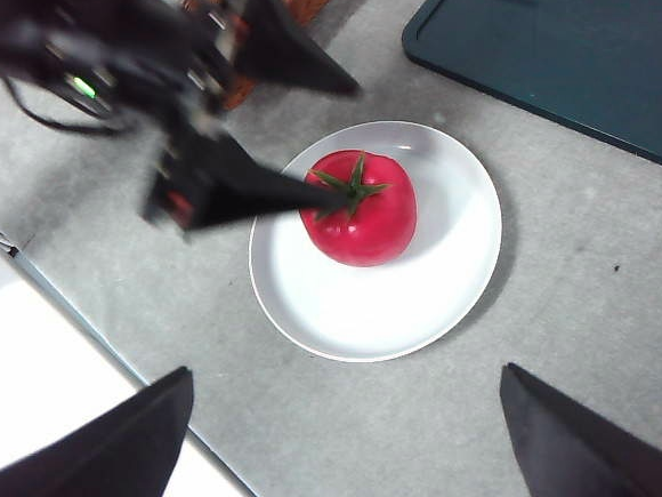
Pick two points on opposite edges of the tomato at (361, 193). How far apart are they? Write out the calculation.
Physical size ≈ 7.4 cm
Endpoints: (351, 265), (368, 153)
Size in the image = √((368 − 351)² + (265 − 153)²) = 113 px
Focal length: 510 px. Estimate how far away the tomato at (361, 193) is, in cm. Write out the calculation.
Depth = focal length × physical size ÷ size in the image = 510 × 7.4 ÷ 113 = 33.4 cm
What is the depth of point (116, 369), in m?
0.414
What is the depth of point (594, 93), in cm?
36.7
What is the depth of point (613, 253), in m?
0.329
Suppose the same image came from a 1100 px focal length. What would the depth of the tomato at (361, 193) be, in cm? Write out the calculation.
Depth = focal length × physical size ÷ size in the image = 1100 × 7.4 ÷ 113 = 72.0 cm
